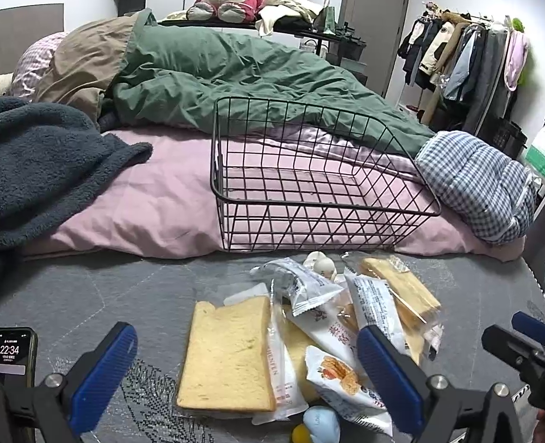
Query: How far is pixel (x=220, y=249) located from pixel (x=53, y=351) (centimetres)? Just the number.
Result: 24.7
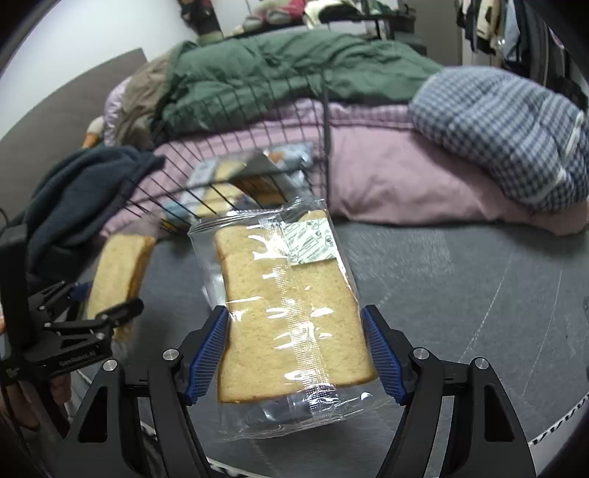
Query: How far is pixel (x=215, y=355) located from pixel (x=438, y=277) (centimetres)? Just the number.
Result: 23.4
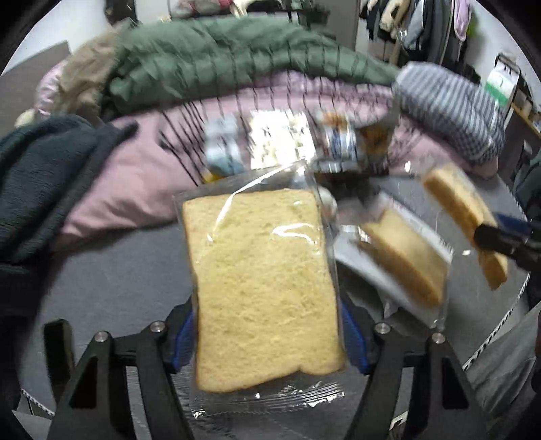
Query: How far is pixel (x=401, y=225) located from pixel (x=122, y=328) (centimetres)? Just the number.
Result: 32.4
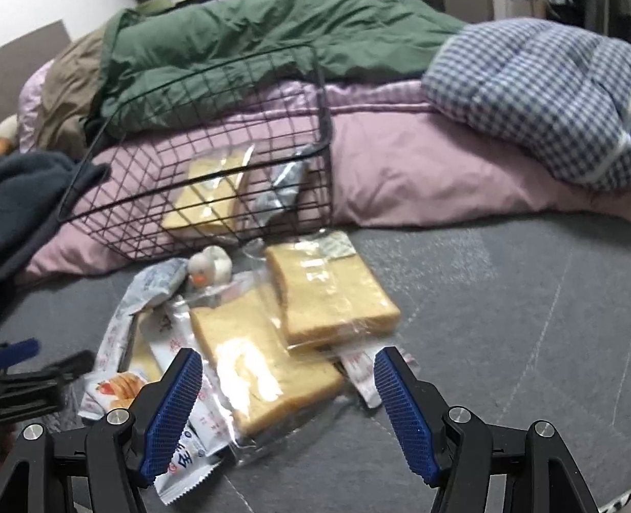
Query: How far is pixel (x=300, y=324) located from pixel (x=384, y=87) (centimetres)? Just the number.
Result: 38.0
